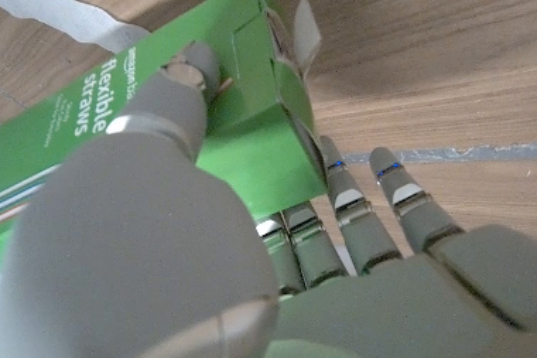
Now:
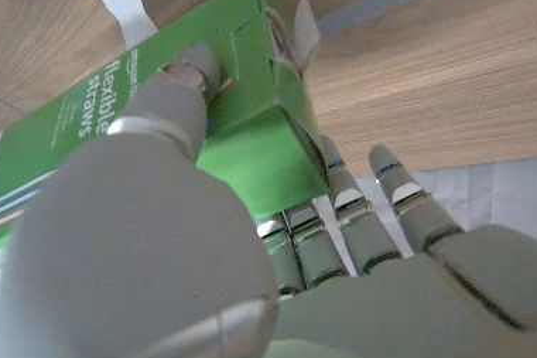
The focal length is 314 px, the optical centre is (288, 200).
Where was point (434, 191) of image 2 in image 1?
hidden
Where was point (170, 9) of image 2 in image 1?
hidden
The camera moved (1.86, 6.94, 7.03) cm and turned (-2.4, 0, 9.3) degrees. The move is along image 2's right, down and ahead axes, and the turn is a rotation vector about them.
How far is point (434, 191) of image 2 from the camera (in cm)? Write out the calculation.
Same point in image 1: hidden, so can't triangulate
Depth by eye ≈ 43.1 cm
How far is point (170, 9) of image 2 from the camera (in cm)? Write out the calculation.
Same point in image 1: hidden, so can't triangulate
Depth by eye ≈ 27.5 cm
